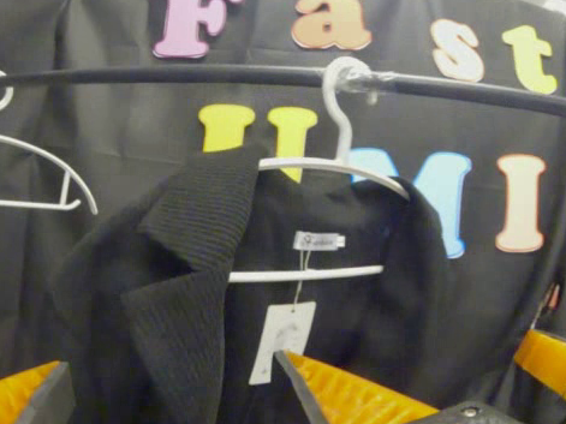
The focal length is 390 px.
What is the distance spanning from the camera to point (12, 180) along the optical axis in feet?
3.097

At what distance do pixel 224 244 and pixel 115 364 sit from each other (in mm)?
121

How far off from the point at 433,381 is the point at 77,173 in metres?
1.361

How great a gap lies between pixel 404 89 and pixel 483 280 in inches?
39.23

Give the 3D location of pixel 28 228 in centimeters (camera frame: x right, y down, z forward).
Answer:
(-79.1, 8.1, 101.4)

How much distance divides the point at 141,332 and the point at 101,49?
1.323 metres

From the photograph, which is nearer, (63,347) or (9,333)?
(63,347)

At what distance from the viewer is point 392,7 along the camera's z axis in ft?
3.688

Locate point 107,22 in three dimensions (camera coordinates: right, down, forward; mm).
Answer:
(-603, -791, 1126)

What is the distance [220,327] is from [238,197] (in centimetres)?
7.9

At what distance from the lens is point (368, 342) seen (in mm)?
349

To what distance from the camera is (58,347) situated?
0.200 metres

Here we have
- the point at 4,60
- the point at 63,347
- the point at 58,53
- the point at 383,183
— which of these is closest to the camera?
the point at 63,347

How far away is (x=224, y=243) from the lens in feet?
0.617

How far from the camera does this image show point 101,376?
0.695 ft

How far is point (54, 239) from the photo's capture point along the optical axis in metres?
1.007

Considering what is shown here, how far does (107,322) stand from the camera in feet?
0.669

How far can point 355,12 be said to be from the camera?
113.2 centimetres

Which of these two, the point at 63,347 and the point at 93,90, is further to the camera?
the point at 93,90

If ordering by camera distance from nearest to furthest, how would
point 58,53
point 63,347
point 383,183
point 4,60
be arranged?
point 63,347, point 383,183, point 4,60, point 58,53

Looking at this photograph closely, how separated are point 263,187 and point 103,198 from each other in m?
0.901

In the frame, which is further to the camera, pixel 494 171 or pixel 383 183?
pixel 494 171

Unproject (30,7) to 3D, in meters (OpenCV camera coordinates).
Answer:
(-0.838, -0.818, 0.939)
